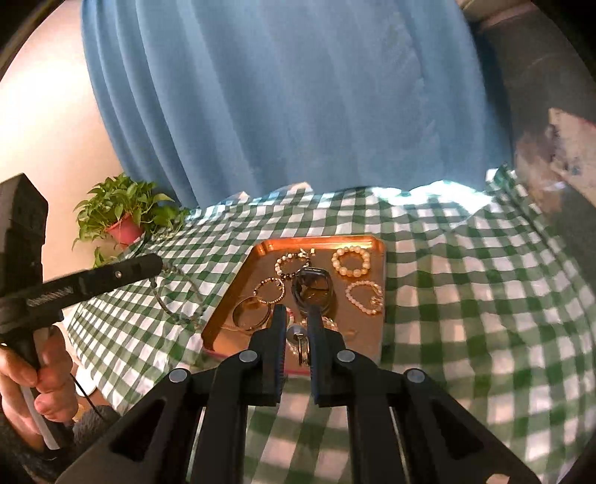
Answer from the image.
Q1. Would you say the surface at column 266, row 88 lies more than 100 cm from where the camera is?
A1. No

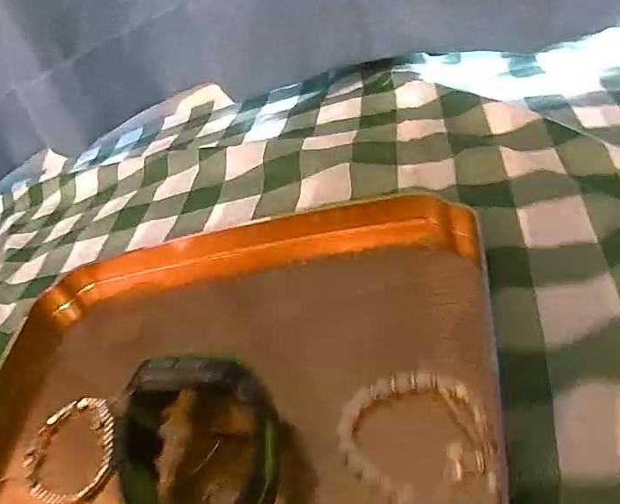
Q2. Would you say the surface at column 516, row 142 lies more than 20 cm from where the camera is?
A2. Yes

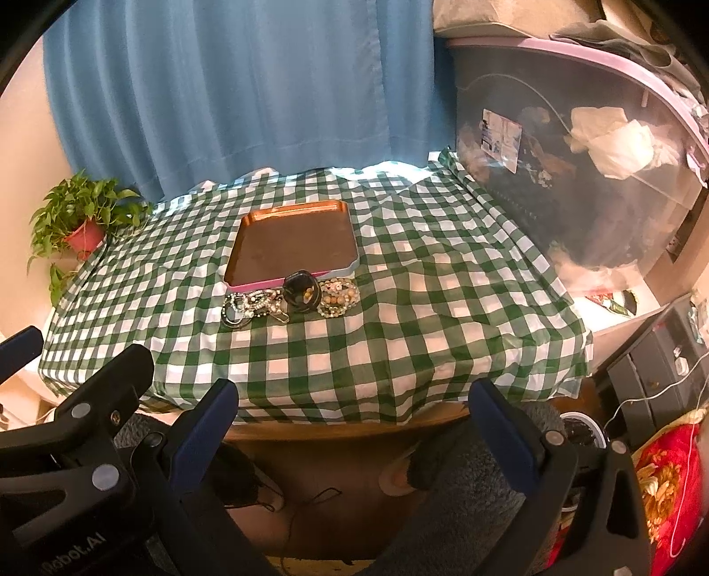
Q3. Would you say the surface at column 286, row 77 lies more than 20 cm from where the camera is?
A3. Yes

